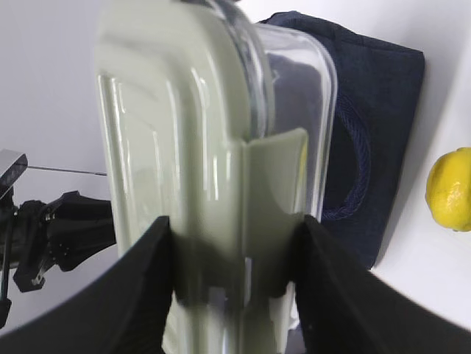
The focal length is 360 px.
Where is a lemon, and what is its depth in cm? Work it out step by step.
Position in the image: (450, 189)
Edges: (448, 153), (448, 228)
Apparent size = 228 - 153 = 75 px
Real size ≈ 6.2 cm
Distance = focal length × real size / apparent size = 360 × 6.2 / 75 = 29.8 cm
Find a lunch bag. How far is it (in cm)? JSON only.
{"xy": [375, 110], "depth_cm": 34.5}
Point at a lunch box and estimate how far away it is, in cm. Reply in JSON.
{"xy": [199, 148], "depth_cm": 9.2}
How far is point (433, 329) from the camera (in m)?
0.06
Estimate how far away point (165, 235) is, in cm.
10.1
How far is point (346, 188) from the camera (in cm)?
34.3
